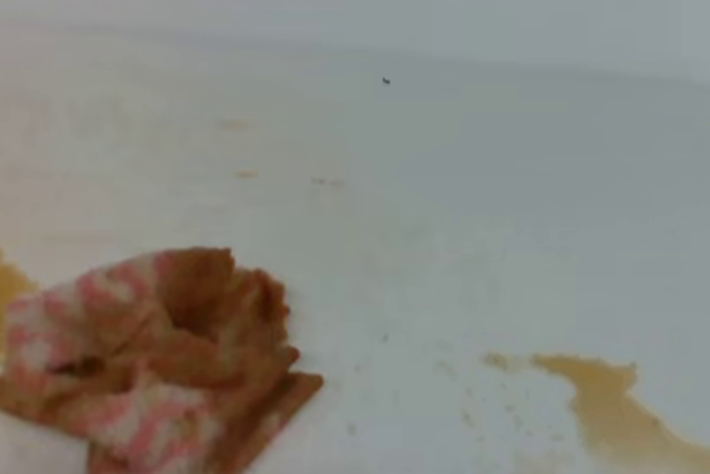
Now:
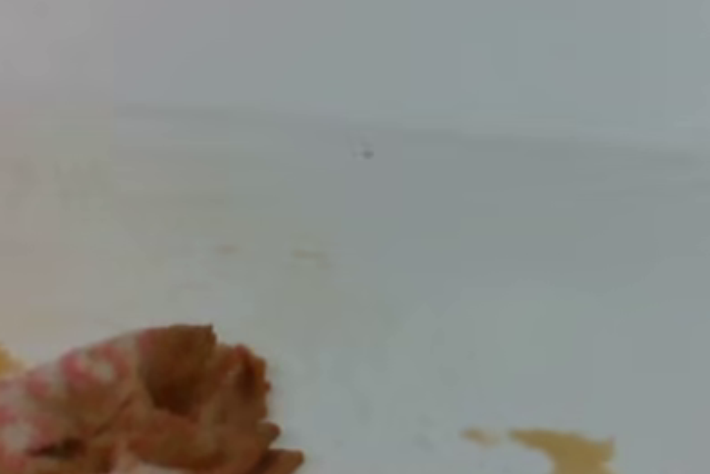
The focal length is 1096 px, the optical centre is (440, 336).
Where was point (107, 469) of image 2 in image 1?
[127, 388]
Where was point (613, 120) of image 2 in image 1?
[637, 45]
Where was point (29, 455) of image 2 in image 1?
[49, 373]
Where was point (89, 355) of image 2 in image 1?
[107, 276]
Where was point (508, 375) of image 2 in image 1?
[529, 301]
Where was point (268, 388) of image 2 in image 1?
[287, 311]
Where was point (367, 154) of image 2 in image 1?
[385, 80]
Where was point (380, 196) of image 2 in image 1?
[398, 122]
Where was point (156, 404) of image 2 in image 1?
[174, 325]
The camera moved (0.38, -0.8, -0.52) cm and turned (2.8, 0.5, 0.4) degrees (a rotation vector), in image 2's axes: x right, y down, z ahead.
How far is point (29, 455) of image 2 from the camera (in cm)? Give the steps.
Match in image 1: (49, 373)
Lens distortion: small
With the camera's turn undone = (49, 373) rotated by (-2.8, -0.5, -0.4) degrees = (37, 430)
Disparity in y = 430 - 455 = -25 px
Pixels from centre = 430 - 336 = 94 px
Depth = (focal length × move down - pixels from centre × move ahead) / disparity = (1096 × (-0.8) - 94 × (-0.52)) / (-25) = (-876.8 - (-48.88)) / (-25) = -827.92 / (-25) = 33.1 cm
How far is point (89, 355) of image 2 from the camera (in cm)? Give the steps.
Match in image 1: (107, 276)
Lens distortion: small
With the camera's turn undone = (107, 276) rotated by (-2.8, -0.5, -0.4) degrees = (97, 332)
Disparity in y = 332 - 355 = -23 px
Pixels from centre = 332 - 336 = -4 px
Depth = (focal length × move down - pixels from centre × move ahead) / disparity = (1096 × (-0.8) - (-4) × (-0.52)) / (-23) = (-876.8 - 2.08) / (-23) = -878.88 / (-23) = 38.2 cm
